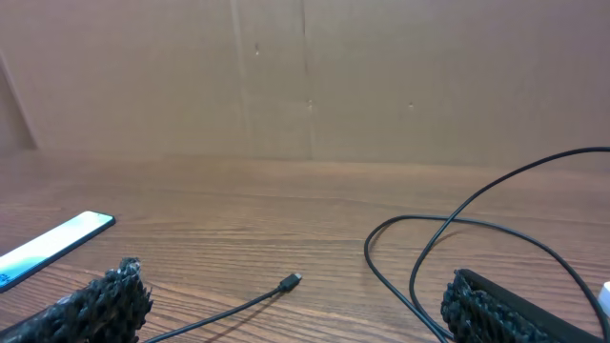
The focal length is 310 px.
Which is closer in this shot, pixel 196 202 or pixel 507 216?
pixel 507 216

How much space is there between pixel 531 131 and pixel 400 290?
0.399 meters

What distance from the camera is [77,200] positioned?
57.2cm

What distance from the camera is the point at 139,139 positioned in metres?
0.766

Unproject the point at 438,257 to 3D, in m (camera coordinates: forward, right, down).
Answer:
(0.362, 0.161, 0.103)

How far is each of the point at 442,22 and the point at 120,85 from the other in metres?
0.689

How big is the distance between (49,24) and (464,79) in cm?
89.4

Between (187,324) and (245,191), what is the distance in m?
0.275

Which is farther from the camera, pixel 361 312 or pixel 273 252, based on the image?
pixel 273 252

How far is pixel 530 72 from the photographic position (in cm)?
49.0

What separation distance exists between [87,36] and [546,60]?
90.2 cm

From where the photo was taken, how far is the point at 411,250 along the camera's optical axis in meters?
0.378

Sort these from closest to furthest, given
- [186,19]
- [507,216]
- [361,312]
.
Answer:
1. [361,312]
2. [507,216]
3. [186,19]

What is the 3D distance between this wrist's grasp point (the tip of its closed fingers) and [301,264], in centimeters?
28.7

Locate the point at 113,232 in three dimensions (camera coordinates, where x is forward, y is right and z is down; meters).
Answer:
(0.466, -0.286, 0.094)

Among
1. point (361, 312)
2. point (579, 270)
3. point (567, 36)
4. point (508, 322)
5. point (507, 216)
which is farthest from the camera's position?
point (567, 36)

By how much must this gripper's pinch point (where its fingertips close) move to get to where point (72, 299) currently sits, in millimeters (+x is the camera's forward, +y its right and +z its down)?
(-27, -51, -6)

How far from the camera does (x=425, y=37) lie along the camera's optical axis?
1.681 ft

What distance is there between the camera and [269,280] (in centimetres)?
35.2

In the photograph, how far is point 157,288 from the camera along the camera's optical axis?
0.354m

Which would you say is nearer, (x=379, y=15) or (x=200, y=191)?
(x=379, y=15)

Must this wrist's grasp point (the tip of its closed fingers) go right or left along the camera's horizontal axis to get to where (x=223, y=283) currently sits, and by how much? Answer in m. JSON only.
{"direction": "left", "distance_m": 0.090}

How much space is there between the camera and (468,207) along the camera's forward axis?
0.451m

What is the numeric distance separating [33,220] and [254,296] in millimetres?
444

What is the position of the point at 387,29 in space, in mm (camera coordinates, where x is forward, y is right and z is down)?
(523, 145, -240)

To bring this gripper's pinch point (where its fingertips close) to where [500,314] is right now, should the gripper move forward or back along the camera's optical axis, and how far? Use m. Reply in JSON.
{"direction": "back", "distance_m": 0.022}

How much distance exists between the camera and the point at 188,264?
0.387 meters
